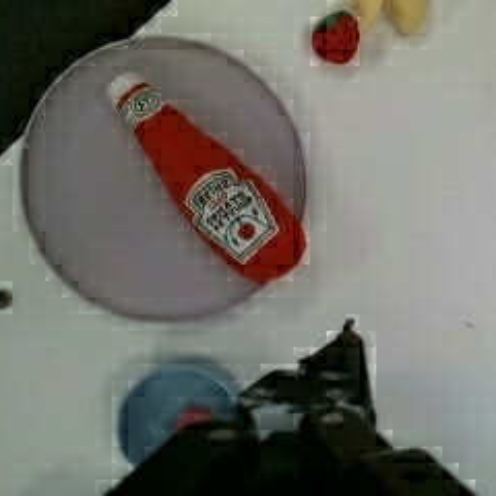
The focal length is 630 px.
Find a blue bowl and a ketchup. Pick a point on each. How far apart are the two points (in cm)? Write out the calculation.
Blue bowl: at (172, 412), depth ~ 56.0 cm
Ketchup: at (211, 191), depth ~ 51.3 cm
Gap across the image ~ 19.5 cm
Depth gap = 56.0 - 51.3 = 4.7 cm
Straight-line distance = sqrt(gap across the image**2 + depth gap**2) = sqrt(19.5**2 + 4.7**2) = 20.1 cm
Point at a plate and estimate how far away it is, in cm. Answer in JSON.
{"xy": [87, 257], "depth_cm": 56.1}
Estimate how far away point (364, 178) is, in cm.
57.1
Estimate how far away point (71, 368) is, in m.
0.572
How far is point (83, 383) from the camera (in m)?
0.572
